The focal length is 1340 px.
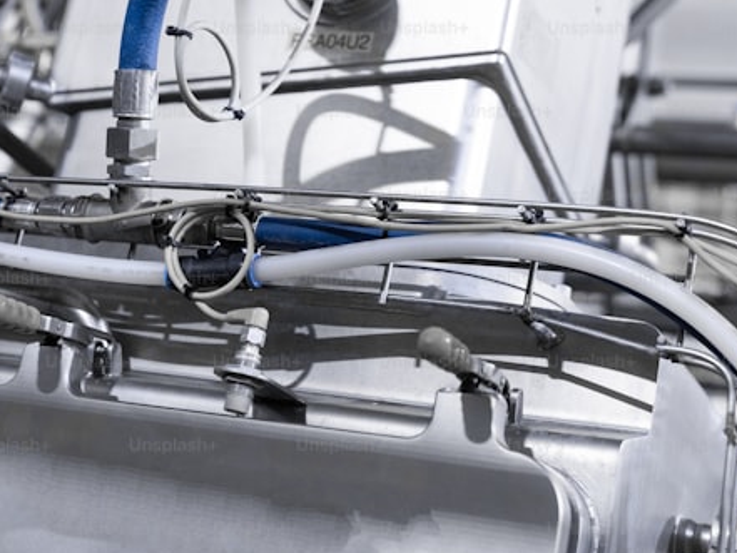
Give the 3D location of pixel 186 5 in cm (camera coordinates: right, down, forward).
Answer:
(-15, -23, 113)

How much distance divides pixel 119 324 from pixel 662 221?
20.0 inches

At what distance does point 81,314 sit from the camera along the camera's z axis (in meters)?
1.18

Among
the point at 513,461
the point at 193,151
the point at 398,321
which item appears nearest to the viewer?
the point at 513,461

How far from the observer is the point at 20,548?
1068 millimetres

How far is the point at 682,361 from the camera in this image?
1065 mm

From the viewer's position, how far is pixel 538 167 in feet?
4.48

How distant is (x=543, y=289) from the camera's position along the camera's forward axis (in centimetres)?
121

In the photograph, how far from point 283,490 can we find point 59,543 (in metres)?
0.19

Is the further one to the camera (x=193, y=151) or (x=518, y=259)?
(x=193, y=151)

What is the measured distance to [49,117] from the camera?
245 cm

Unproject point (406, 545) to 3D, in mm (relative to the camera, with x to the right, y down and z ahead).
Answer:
(27, 190, 961)

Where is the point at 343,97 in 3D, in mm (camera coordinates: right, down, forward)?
(-24, -175, 1303)

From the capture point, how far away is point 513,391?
106 cm

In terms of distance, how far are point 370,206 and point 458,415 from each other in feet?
0.84

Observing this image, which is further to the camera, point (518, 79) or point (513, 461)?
point (518, 79)

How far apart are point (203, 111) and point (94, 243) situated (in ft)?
0.62

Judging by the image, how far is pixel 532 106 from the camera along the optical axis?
1.32m

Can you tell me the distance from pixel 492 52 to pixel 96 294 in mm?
435

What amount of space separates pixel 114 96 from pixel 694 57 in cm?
631

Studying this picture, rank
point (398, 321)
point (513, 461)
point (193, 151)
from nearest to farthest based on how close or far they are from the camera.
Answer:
point (513, 461)
point (398, 321)
point (193, 151)

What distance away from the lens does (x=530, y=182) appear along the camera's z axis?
1.37 m

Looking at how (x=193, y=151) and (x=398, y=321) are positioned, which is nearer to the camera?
(x=398, y=321)
